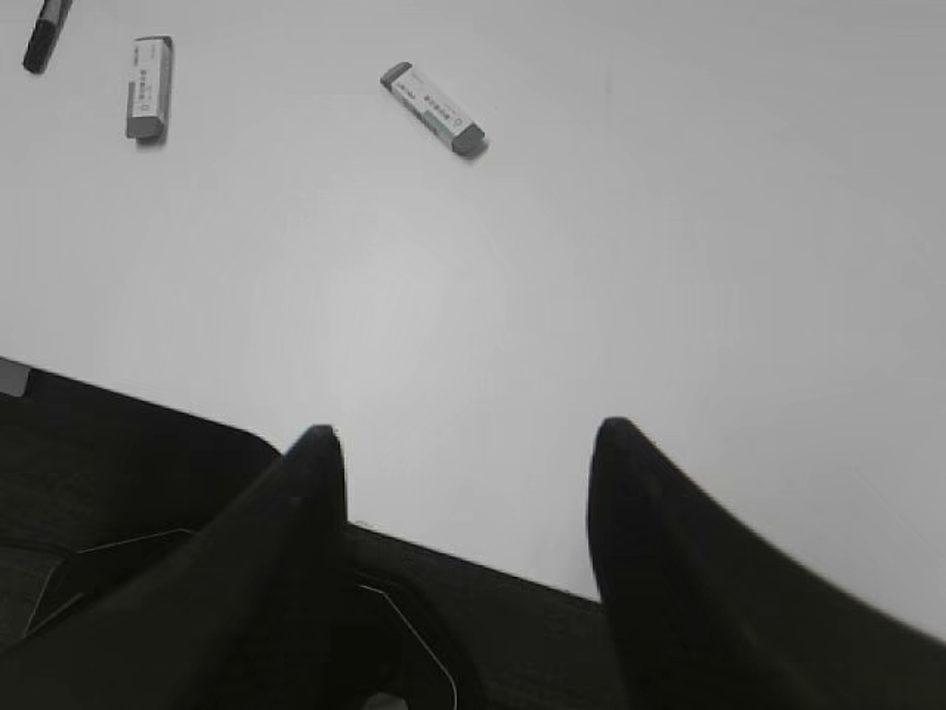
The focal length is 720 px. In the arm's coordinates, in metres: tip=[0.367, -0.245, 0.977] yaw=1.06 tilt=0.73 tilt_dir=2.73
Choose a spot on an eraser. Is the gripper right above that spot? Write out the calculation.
Eraser: at (150, 85)
Spot straight below the gripper: (501, 523)
Error right in the image ≈ -0.169 m
Error up in the image ≈ 0.213 m
Image right, in the arm's axes = (cos(yaw), sin(yaw)) = (cos(1.06), sin(1.06)) = (0.489, 0.872)
Image up, in the arm's axes = (-sin(yaw), cos(yaw)) = (-0.872, 0.489)
Move = error right · image right + error up · image up = -0.169 · (0.489, 0.872) + 0.213 · (-0.872, 0.489) = (-0.268, -0.043) m
Target = tip + move = (0.367, -0.245) + (-0.268, -0.043) = (0.099, -0.288) m
Distance to move = √((-0.268)² + (-0.043)²) = 0.271 m
Lined up (within 0.02 m)? 0.271 ≥ 0.02, so no
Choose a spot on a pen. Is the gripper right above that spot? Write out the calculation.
Pen: at (45, 30)
Spot straight below the gripper: (501, 523)
Error right in the image ≈ -0.230 m
Error up in the image ≈ 0.251 m
Image right, in the arm's axes = (cos(yaw), sin(yaw)) = (cos(1.06), sin(1.06)) = (0.489, 0.872)
Image up, in the arm's axes = (-sin(yaw), cos(yaw)) = (-0.872, 0.489)
Move = error right · image right + error up · image up = -0.230 · (0.489, 0.872) + 0.251 · (-0.872, 0.489) = (-0.331, -0.078) m
Target = tip + move = (0.367, -0.245) + (-0.331, -0.078) = (0.036, -0.323) m
Distance to move = √((-0.331)² + (-0.078)²) = 0.340 m
Lined up (within 0.02 m)? 0.340 ≥ 0.02, so no
